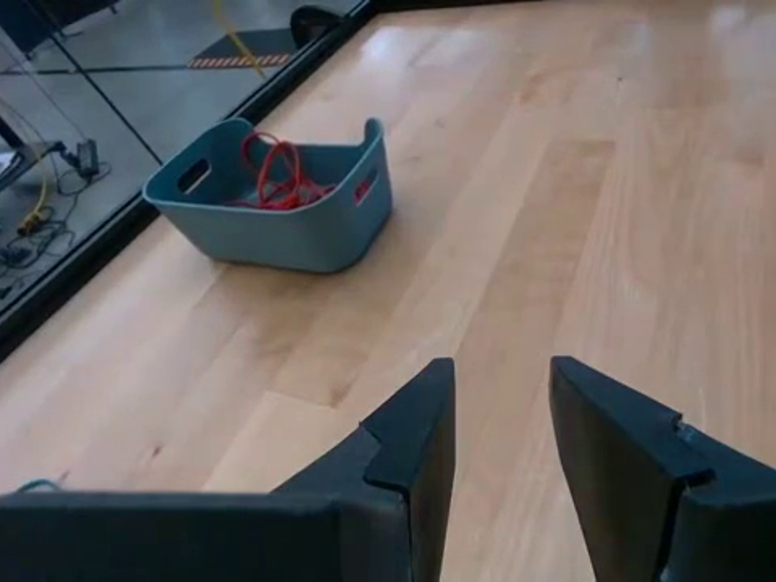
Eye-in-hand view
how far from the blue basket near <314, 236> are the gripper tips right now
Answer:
8.8 inches
